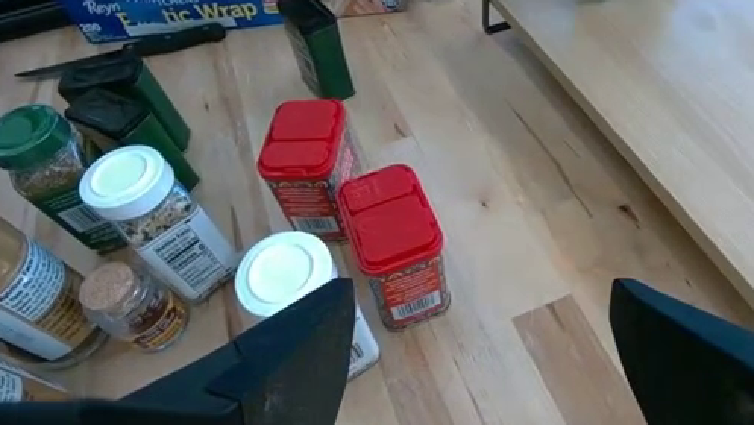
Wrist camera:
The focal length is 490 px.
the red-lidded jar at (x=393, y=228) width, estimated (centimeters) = 5
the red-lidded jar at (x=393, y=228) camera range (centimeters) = 26
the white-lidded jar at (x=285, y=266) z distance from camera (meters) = 0.22
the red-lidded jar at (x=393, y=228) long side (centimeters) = 9
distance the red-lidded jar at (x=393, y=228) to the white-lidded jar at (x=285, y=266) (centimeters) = 6
